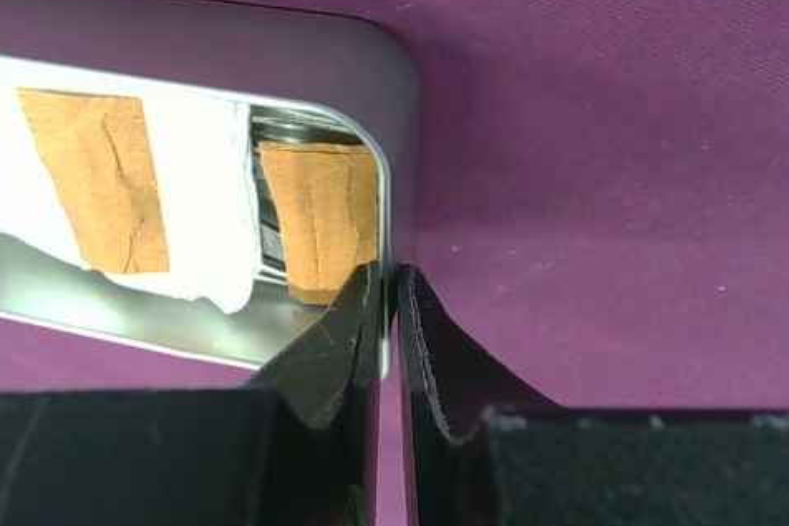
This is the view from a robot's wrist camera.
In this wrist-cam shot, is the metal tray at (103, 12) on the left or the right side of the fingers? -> Going by the photo, left.
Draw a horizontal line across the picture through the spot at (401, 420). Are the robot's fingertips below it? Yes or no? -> No.
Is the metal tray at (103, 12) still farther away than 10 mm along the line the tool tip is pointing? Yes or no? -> Yes
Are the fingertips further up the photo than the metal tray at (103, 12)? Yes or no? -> No.
